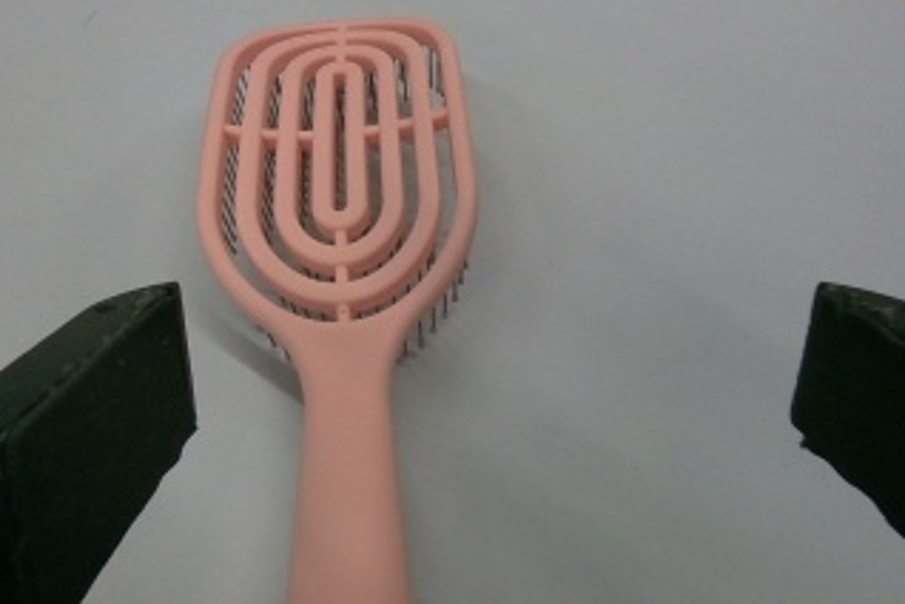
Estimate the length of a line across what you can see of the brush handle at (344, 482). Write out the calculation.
Actual size: about 2.0 cm
Endpoints: (300, 482), (397, 482)
Apparent size = 397 - 300 = 97 px
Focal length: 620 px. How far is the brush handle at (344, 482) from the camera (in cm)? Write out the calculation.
Distance = focal length * actual size / apparent size = 620 * 2.0 / 97 = 12.8 cm
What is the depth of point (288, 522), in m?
0.147
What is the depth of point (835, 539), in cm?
15.6
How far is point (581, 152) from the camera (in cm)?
22.0
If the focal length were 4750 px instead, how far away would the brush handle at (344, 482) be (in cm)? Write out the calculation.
Distance = focal length * actual size / apparent size = 4750 * 2.0 / 97 = 97.9 cm
